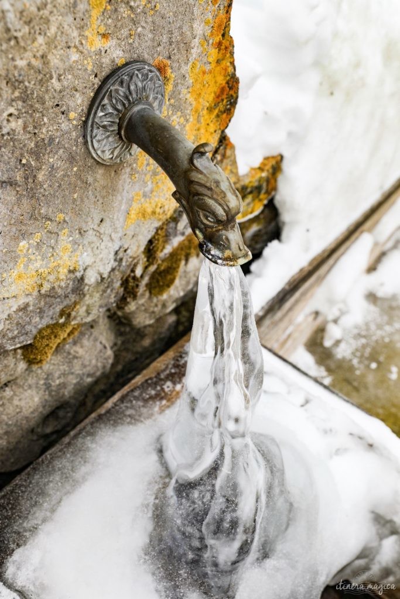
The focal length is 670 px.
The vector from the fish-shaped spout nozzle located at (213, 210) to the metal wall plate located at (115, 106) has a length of one hundred forty-seven millimetres.
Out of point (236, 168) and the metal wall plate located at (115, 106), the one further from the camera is point (236, 168).
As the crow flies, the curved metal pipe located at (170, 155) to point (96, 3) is one hundred forty-three millimetres.
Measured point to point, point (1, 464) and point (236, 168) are four hundred ninety-one millimetres apart.
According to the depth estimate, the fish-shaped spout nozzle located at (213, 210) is five hundred fifty-three millimetres from the camera.
